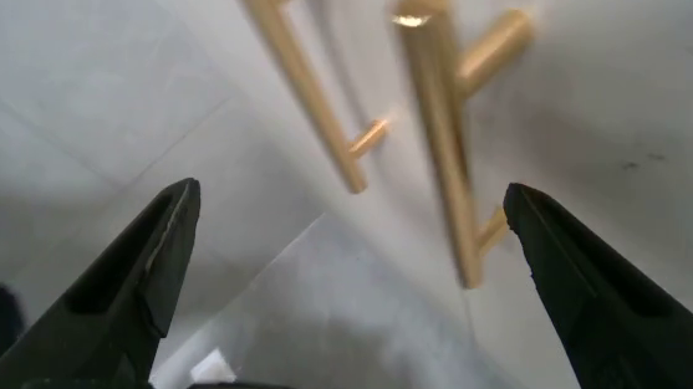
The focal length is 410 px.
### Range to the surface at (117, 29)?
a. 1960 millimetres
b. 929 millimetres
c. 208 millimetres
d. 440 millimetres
d

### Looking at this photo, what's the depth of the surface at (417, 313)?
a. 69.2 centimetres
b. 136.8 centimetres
a

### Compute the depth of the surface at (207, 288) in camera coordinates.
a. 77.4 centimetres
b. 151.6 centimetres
a

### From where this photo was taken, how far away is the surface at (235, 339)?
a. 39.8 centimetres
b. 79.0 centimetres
b

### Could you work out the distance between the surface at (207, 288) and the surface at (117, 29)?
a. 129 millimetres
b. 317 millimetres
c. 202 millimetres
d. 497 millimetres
d

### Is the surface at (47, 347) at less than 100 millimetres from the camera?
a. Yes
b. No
a

